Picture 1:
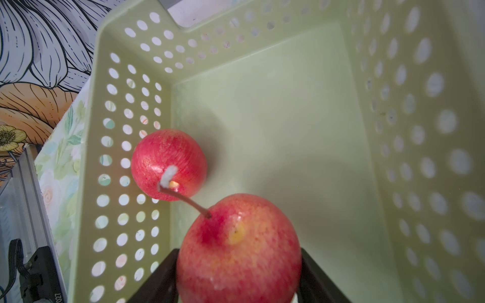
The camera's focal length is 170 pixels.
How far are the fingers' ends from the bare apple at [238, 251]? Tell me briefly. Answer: 2.8 cm, roughly.
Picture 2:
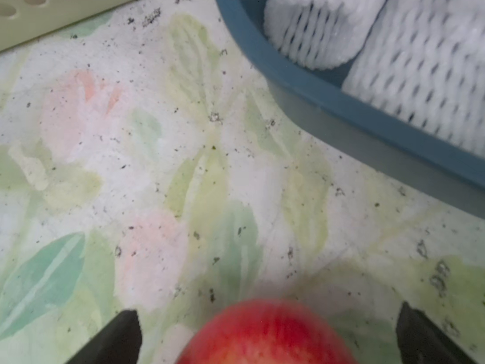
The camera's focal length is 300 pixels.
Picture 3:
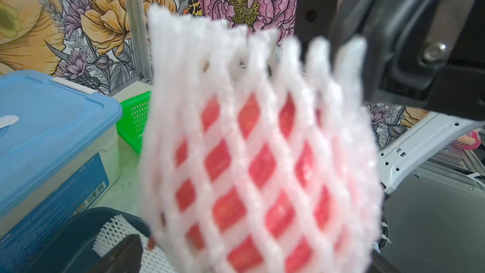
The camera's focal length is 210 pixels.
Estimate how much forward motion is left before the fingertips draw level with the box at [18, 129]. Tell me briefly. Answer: Approx. 21.5 cm.
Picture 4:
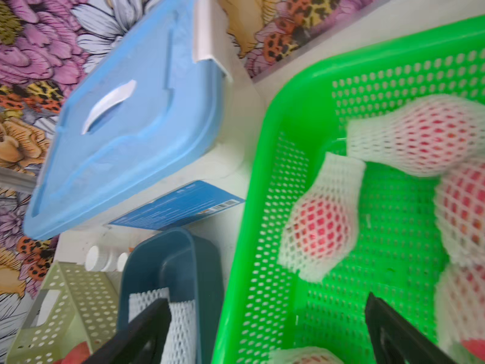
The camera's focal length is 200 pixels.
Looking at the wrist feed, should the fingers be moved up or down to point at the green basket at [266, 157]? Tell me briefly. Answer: Should be up.
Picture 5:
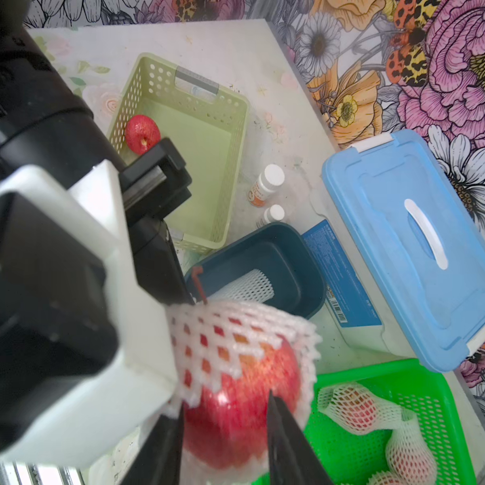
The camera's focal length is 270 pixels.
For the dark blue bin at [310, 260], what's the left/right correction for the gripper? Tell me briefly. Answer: Roughly 15.2 cm to the right.
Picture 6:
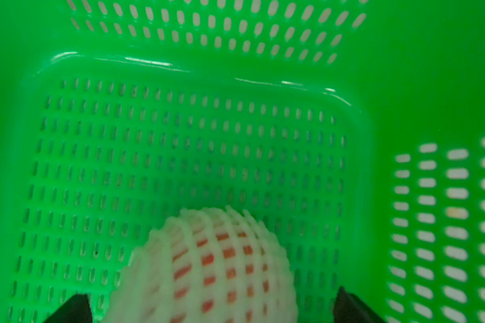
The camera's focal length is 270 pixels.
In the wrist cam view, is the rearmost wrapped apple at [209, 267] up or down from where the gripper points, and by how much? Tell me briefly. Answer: A correction of 0.8 cm up.
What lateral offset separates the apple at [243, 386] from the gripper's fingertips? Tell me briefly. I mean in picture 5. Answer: Roughly 0.6 cm to the right for the apple at [243, 386].
